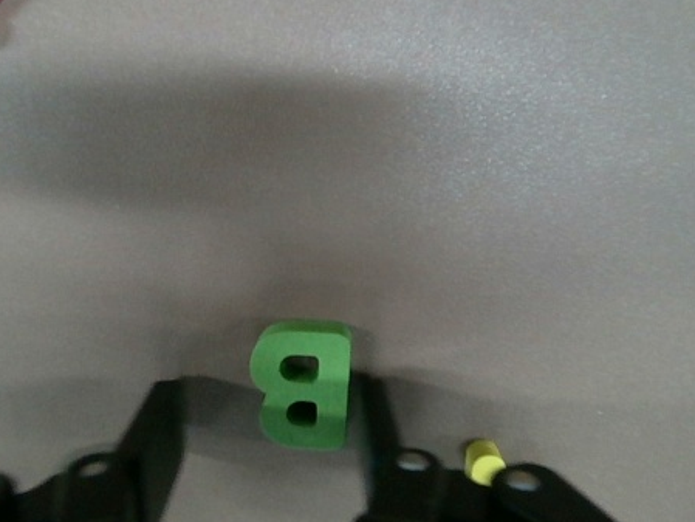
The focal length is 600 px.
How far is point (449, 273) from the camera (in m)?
0.15
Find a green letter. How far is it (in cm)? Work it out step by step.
Location: (299, 361)
Edges: (301, 321), (301, 446)
Size in the image = 446 - 321 = 125 px
Actual size ≈ 3.1 cm
Distance from the camera = focal length * actual size / size in the image = 600 * 3.1 / 125 = 14.9 cm
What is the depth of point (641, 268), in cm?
14.7
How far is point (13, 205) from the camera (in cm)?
15.3
